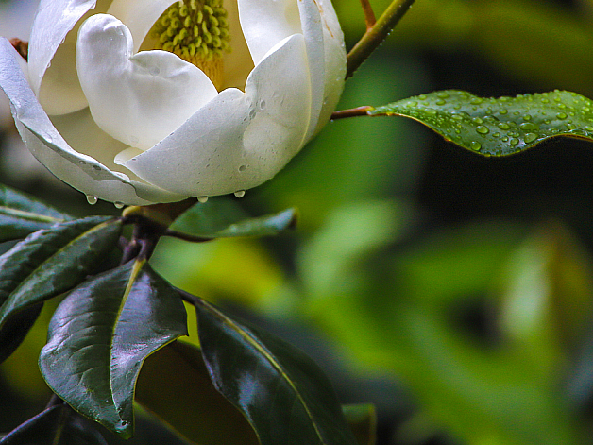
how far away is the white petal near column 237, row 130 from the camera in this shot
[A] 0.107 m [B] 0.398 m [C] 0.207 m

B

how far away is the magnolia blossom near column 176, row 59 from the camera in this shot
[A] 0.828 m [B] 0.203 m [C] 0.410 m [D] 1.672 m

C

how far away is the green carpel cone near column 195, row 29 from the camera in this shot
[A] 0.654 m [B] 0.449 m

B

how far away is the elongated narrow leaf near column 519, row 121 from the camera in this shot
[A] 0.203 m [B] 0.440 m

B

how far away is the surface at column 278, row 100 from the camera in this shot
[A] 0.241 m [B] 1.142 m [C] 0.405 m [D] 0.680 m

C

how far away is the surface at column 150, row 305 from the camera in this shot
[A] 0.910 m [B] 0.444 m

B

